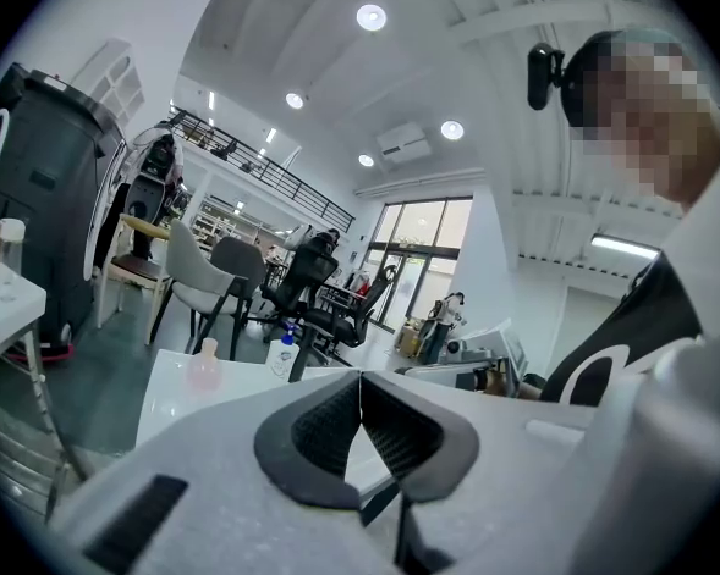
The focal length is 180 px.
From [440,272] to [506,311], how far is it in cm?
199.5

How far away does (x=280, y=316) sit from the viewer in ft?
6.390

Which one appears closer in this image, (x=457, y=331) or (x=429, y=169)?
(x=457, y=331)

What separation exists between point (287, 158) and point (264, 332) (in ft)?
20.819

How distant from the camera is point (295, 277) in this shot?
5.540 feet

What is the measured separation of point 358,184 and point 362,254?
119.32 inches

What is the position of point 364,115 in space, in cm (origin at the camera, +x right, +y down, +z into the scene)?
(14.3, -499.8, 414.4)

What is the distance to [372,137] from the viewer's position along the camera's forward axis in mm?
4874

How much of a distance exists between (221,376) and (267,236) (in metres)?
6.665

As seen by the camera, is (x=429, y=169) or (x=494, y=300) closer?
(x=494, y=300)

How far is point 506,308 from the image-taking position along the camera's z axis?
124.49 inches

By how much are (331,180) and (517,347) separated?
24.541 ft

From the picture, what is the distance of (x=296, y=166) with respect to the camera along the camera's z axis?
551.2 cm

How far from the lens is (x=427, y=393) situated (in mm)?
73

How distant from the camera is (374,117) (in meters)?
4.118

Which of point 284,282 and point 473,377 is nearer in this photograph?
point 473,377

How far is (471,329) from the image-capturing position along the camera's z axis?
11.587 feet

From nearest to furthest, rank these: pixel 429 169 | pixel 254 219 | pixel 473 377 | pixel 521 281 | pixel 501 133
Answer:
pixel 473 377
pixel 501 133
pixel 521 281
pixel 429 169
pixel 254 219

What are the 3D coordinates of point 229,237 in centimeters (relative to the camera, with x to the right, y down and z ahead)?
(-93.0, -35.2, 112.5)

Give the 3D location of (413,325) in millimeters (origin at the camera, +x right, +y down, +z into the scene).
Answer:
(1246, 885, 4148)

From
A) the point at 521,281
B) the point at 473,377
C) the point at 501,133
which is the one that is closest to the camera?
the point at 473,377

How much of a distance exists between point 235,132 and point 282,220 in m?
3.385

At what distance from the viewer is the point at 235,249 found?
45.43 inches
